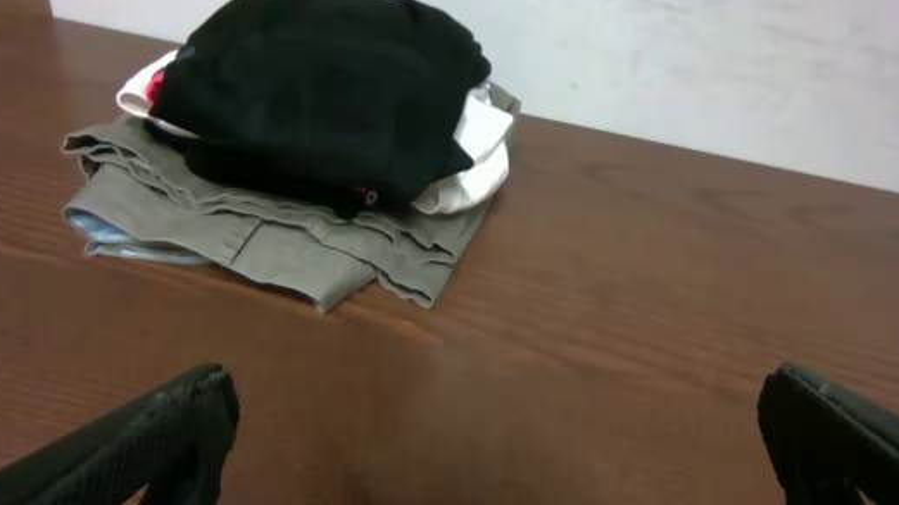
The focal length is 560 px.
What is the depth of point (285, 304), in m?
0.32
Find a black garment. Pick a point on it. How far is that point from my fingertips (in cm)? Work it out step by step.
Where the fingertips would meet: pixel (499, 394), depth ≈ 9.5 cm
Black garment: pixel (323, 74), depth ≈ 34.9 cm
Forward = object depth - fingertip depth = 34.9 - 9.5 = 25.4 cm
Right of the fingertips ≈ -11.2 cm
Down from the fingertips ≈ -11.0 cm
Distance = sqrt(forward^2 + right^2 + down^2) = sqrt(25.4^2 + (-11.2)^2 + (-11.0)^2) = 29.9 cm
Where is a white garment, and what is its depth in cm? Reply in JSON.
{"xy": [461, 192], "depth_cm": 37.6}
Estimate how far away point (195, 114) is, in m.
0.33
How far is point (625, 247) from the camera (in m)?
0.43
